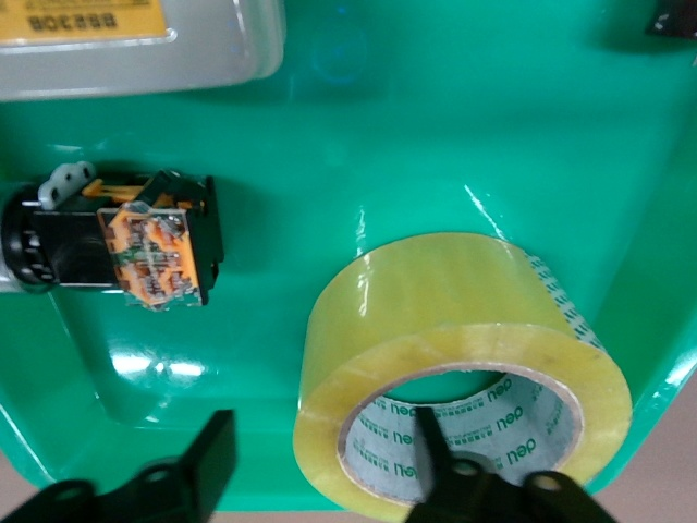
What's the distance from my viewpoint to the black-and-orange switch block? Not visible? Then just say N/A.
Judging by eye, the black-and-orange switch block is 4.6 in from the camera.
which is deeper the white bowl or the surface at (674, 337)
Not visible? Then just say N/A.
N/A
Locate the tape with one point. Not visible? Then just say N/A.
(436, 300)
